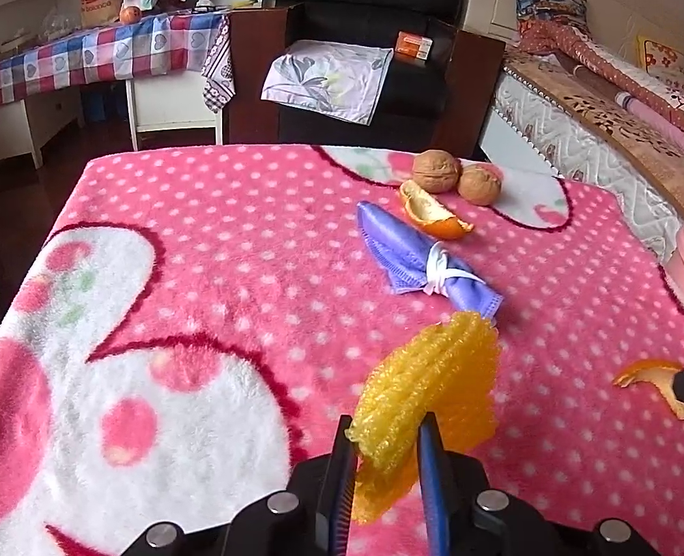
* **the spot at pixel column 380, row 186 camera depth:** 12 inches.
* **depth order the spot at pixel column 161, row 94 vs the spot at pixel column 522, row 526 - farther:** The spot at pixel column 161, row 94.
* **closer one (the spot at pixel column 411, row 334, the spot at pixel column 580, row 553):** The spot at pixel column 580, row 553.
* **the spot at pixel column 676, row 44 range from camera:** 55 inches.
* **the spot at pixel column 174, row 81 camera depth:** 49 inches.
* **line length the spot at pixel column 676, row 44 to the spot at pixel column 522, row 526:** 105 inches.
